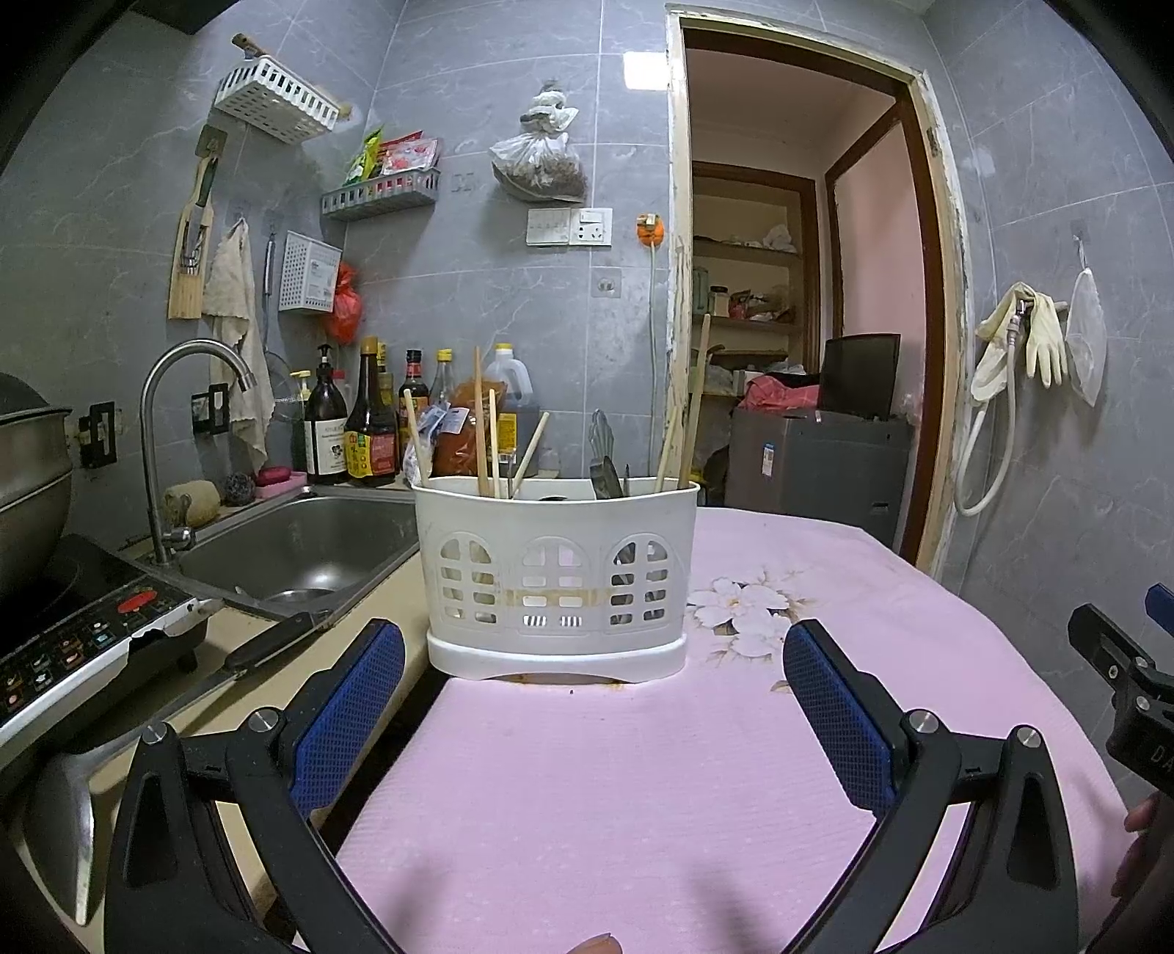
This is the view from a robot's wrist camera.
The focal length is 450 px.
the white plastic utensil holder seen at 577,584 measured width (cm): 17.2
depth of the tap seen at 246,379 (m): 0.407
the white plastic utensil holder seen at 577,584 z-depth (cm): 26.6
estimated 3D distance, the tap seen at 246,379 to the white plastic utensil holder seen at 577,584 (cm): 46.3
